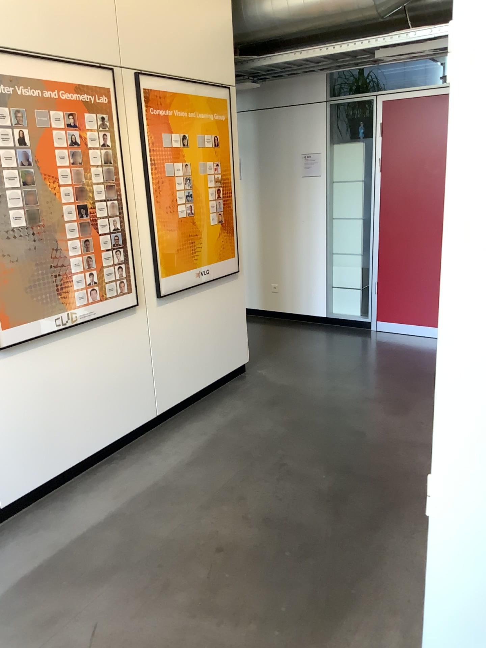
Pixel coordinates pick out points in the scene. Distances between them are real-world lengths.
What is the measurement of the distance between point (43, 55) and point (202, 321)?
6.36ft

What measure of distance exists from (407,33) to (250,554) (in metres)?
3.55

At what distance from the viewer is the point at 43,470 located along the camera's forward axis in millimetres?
2777

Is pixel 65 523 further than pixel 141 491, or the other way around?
pixel 141 491

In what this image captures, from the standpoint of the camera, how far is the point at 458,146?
83 centimetres

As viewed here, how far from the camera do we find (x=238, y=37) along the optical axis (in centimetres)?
421

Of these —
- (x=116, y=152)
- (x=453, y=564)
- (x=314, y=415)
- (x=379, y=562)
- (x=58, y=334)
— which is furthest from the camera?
(x=314, y=415)

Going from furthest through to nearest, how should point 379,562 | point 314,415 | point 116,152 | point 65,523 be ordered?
point 314,415
point 116,152
point 65,523
point 379,562

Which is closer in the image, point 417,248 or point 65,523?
point 65,523

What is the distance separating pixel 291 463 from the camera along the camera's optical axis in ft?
9.84

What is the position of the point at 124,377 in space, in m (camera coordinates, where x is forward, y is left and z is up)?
(3.23, 0.71, -0.36)

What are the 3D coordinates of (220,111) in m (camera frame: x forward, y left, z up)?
(3.70, 0.15, 1.41)

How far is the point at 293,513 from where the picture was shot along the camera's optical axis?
2555mm

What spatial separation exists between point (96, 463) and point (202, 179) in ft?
6.34

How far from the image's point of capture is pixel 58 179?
2631 mm

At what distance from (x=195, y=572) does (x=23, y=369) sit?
1239 mm

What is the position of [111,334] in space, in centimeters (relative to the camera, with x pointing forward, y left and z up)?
(309, 75, -10)

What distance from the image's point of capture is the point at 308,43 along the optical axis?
443 cm

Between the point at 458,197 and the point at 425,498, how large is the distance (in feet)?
1.94

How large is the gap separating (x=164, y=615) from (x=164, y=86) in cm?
279

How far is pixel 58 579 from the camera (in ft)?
7.27

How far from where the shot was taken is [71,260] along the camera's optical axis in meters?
2.75
